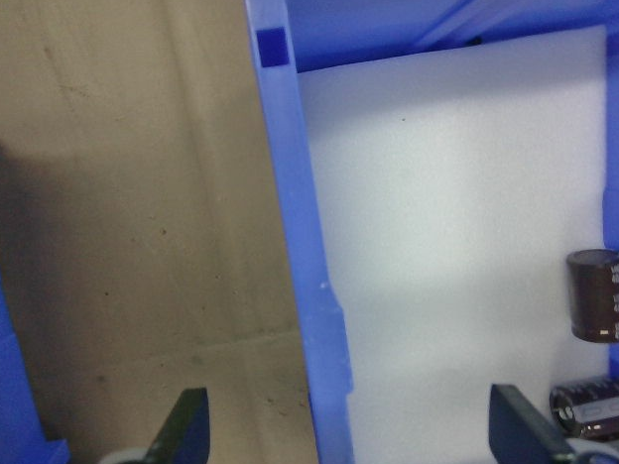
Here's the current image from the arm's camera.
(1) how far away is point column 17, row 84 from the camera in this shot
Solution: Approximately 0.244m.
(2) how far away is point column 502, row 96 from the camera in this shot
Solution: Approximately 0.260m.
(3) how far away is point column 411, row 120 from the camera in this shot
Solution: Approximately 0.258m.
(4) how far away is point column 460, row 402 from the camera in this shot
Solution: Approximately 0.282m.
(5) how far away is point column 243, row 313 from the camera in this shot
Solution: Approximately 0.276m.
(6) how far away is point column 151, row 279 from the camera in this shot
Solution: Approximately 0.268m.
